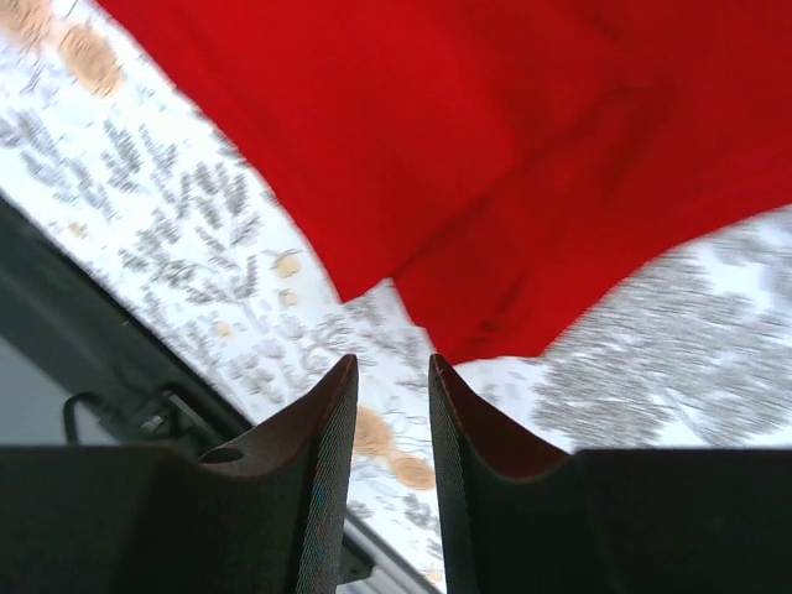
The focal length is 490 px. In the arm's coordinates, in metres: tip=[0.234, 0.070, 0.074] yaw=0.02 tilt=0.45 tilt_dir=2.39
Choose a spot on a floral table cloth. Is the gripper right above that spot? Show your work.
Floral table cloth: at (114, 163)
Going straight down, the gripper lands at: (445, 270)
Gap right in the image ≈ -0.165 m
Gap up in the image ≈ 0.029 m
Image right, in the arm's axes = (cos(yaw), sin(yaw)) = (cos(0.02), sin(0.02)) = (1.000, 0.020)
Image up, in the arm's axes = (-sin(yaw), cos(yaw)) = (-0.020, 1.000)
Move = gap right × image right + gap up × image up = -0.165 × (1.000, 0.020) + 0.029 × (-0.020, 1.000) = (-0.166, 0.026) m
Goal = tip + move = (0.234, 0.070) + (-0.166, 0.026) = (0.068, 0.096) m
Length of the move = √((-0.166)² + 0.026²) = 0.168 m
Lined up (within 0.02 m)? 0.168 ≥ 0.02, so no
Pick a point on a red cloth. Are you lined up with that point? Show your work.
Red cloth: at (499, 155)
Going straight down, the gripper lands at: (445, 270)
Gap right in the image ≈ 0.018 m
Gap up in the image ≈ 0.050 m
Image right, in the arm's axes = (cos(yaw), sin(yaw)) = (cos(0.02), sin(0.02)) = (1.000, 0.020)
Image up, in the arm's axes = (-sin(yaw), cos(yaw)) = (-0.020, 1.000)
Move = gap right × image right + gap up × image up = 0.018 × (1.000, 0.020) + 0.050 × (-0.020, 1.000) = (0.017, 0.050) m
Goal = tip + move = (0.234, 0.070) + (0.017, 0.050) = (0.251, 0.120) m
Length of the move = √(0.017² + 0.050²) = 0.053 m
Lined up (within 0.02 m)? 0.053 ≥ 0.02, so no
